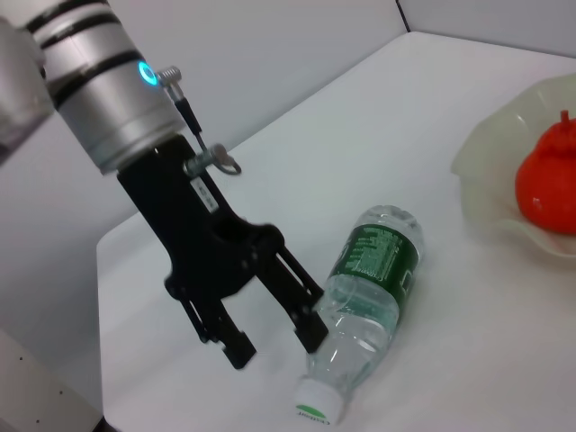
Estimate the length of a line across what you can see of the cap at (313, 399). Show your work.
Physical span ≈ 3.2 cm
Edges: (296, 393), (342, 410)
Span in pixels = √((342 - 296)² + (410 - 393)²) = 49 px
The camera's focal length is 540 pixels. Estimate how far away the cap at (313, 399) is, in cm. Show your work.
Depth = focal length · physical span / span in pixels = 540 · 3.2 / 49 = 35.3 cm
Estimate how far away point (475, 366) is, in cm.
36.2
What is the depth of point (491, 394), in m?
0.342
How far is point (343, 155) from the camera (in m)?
0.670
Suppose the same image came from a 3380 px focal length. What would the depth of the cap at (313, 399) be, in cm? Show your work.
Depth = focal length · physical span / span in pixels = 3380 · 3.2 / 49 = 220.7 cm
